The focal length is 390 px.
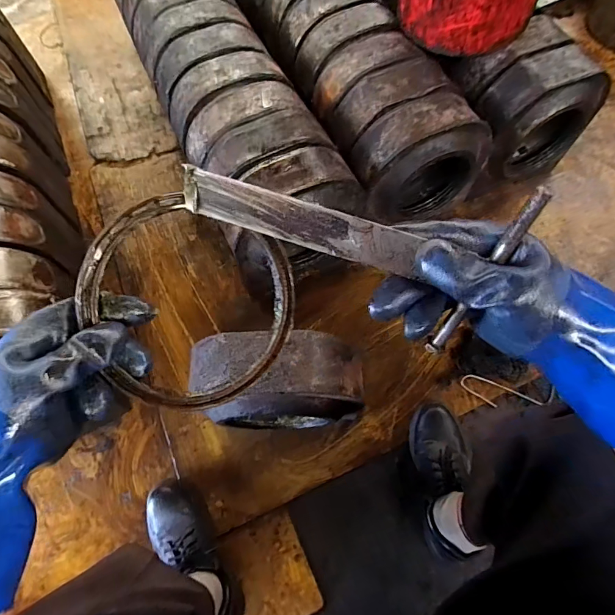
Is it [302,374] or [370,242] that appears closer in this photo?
[370,242]

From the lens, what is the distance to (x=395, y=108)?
0.755 m

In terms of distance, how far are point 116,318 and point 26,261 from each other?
0.549m

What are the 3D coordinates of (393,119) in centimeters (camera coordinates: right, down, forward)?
(16.5, -36.3, 74.3)

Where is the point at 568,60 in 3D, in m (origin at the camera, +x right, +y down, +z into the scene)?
(0.525, -0.498, 0.777)

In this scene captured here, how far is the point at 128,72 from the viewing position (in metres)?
1.256

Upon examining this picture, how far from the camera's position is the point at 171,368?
2.894 ft

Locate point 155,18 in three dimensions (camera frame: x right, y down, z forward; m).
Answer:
(-0.350, -0.665, 0.888)

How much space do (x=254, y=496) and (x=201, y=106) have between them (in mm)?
793

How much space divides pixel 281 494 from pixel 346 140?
73.3 centimetres

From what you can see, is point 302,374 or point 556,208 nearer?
point 302,374

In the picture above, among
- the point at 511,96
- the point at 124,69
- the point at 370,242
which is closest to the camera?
the point at 370,242

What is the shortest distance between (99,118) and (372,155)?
894 millimetres

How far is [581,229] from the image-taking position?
1031mm

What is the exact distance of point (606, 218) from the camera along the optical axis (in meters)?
1.034

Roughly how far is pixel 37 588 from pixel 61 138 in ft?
3.725

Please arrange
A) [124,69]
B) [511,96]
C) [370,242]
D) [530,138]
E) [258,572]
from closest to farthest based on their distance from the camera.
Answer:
[370,242] → [258,572] → [511,96] → [530,138] → [124,69]

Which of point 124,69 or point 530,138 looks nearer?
point 530,138

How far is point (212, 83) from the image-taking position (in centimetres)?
78.3

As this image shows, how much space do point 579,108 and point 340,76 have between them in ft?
1.785

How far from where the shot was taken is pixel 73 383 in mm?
272

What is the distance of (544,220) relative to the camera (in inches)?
41.24

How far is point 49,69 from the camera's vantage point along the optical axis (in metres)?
1.260
